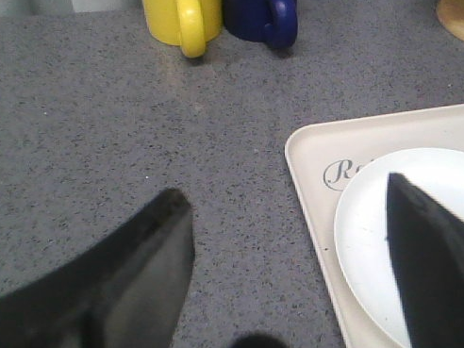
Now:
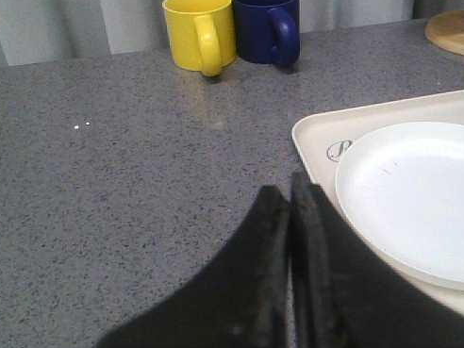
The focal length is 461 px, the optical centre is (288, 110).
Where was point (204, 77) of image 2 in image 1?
[184, 57]
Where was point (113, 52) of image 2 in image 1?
[77, 9]
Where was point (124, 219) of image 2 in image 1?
hidden
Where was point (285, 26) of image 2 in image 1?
[282, 5]
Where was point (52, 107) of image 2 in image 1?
[2, 86]
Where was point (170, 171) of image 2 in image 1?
[142, 190]
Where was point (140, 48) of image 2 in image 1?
[109, 6]
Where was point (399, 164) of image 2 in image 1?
hidden
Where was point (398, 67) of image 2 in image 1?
[406, 58]
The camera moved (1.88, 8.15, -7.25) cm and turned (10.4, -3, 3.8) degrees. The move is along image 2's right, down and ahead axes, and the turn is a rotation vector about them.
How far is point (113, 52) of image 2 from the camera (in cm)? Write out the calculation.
Same point in image 1: (77, 9)
Lens distortion: small
With the camera's turn undone = (77, 9) rotated by (-10.4, 3, -3.8) degrees = (106, 108)
Shift in y = 108 - 52 = 56 px
Pixels from centre = 108 - 110 = -2 px
Depth = (focal length * move down - pixels from centre * move ahead) / shift = (461 * 8.15 - (-2) * (-7.25)) / 56 = (3757.15 - 14.5) / 56 = 3742.65 / 56 = 66.8 cm
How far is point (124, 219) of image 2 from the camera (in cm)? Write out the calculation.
Same point in image 1: hidden, so can't triangulate
Estimated depth ~ 38.4 cm
